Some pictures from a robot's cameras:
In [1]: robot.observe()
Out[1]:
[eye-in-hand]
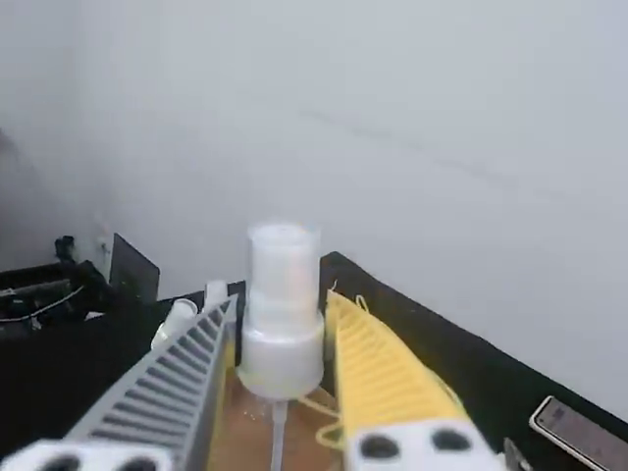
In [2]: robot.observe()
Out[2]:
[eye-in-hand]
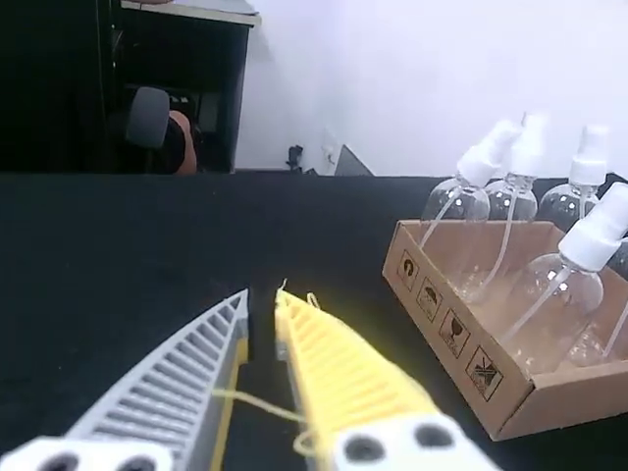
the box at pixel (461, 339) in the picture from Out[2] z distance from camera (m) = 0.279
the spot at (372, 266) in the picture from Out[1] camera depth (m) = 0.827
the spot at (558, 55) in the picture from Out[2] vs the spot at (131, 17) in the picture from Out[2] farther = spot at (131, 17) in the picture from Out[2]
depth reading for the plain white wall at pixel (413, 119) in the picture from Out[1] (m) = 0.736
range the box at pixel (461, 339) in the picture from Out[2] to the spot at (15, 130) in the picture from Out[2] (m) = 0.613
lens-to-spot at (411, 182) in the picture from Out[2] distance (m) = 0.567
